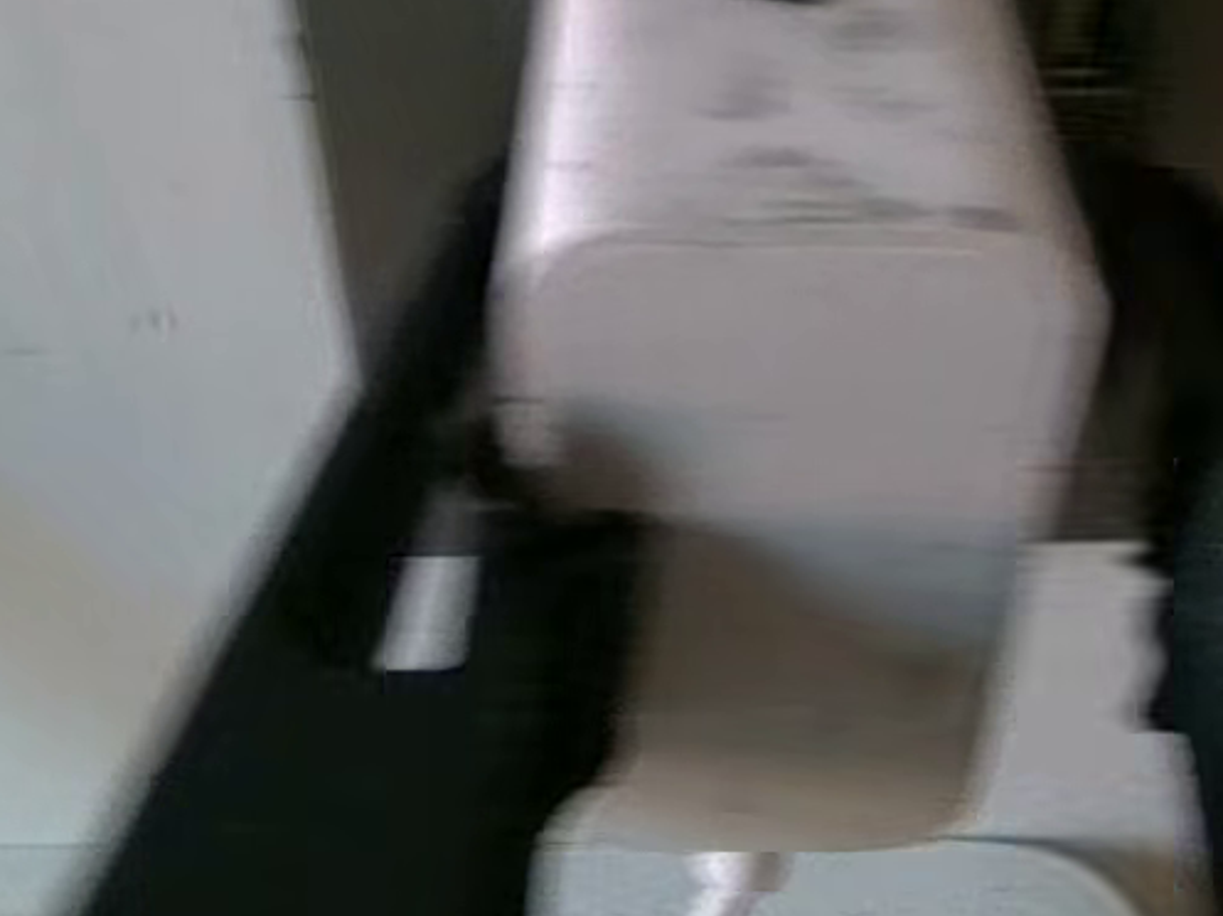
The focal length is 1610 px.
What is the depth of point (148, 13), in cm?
12.9
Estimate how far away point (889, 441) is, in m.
0.092
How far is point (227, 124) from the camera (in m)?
0.136
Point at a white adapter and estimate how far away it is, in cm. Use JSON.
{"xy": [793, 269], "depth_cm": 8.5}
